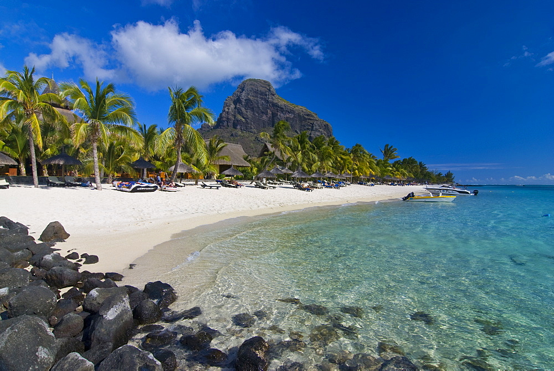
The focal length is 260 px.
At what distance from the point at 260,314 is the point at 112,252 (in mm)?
4143

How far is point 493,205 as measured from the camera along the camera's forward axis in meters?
25.9

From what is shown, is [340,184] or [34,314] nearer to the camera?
[34,314]

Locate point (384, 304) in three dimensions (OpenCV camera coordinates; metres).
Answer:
(1.76, 1.96, 4.33)

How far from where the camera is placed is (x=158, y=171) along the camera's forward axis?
2866 centimetres

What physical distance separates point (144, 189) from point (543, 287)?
16325mm

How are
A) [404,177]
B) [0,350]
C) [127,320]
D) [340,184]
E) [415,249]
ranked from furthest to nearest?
1. [404,177]
2. [340,184]
3. [415,249]
4. [127,320]
5. [0,350]

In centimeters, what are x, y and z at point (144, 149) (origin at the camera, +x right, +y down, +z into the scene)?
(-1187, -327, 2369)

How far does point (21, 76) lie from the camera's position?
13.4m

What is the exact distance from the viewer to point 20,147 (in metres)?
18.0

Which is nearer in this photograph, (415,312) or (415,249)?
(415,312)

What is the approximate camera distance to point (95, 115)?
48.0 ft

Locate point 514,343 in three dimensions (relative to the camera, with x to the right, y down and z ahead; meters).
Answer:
(3.09, 2.06, 3.44)

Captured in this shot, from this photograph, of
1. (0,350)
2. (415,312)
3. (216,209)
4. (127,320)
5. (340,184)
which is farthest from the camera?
(340,184)

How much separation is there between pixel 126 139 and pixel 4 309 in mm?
14378

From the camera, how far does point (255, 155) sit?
67.8 m

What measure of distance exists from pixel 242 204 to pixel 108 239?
8.80 metres

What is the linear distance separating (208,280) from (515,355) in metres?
4.55

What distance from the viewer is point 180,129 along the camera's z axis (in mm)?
17875

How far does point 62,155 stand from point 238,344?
18804 mm

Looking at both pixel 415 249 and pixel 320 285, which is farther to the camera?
pixel 415 249

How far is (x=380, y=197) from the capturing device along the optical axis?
104ft

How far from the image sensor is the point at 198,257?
624cm
